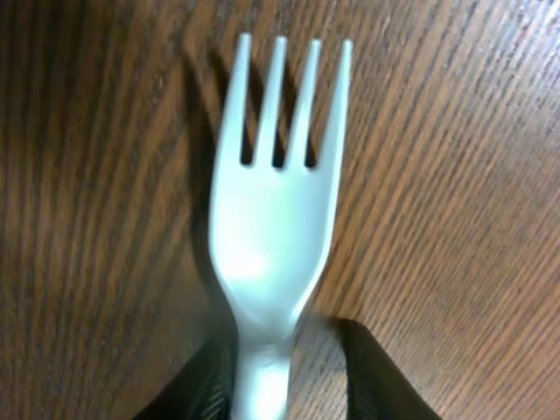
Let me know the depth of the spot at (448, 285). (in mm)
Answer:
The spot at (448, 285) sits about 89 mm away.
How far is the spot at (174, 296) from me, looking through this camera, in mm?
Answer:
That's 90 mm.
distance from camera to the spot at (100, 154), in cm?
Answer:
It's about 7.6 cm away.
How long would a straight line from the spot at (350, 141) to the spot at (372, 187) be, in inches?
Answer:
I get 0.4 in.
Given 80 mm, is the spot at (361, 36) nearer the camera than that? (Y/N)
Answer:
Y
